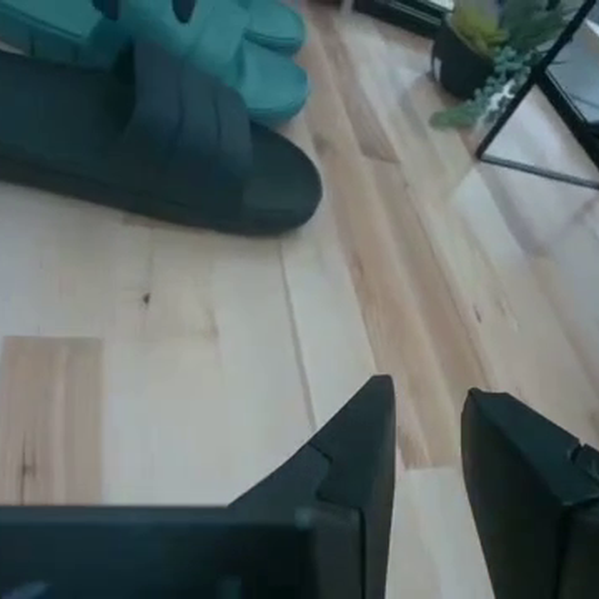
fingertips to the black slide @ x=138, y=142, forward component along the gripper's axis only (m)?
0.179 m

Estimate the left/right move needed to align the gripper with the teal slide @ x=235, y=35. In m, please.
0.106 m left

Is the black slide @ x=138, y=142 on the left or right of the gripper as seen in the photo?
left

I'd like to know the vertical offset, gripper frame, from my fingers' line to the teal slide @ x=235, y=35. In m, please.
0.097 m up

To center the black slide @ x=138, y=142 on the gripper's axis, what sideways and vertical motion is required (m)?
0.128 m left; 0.037 m up

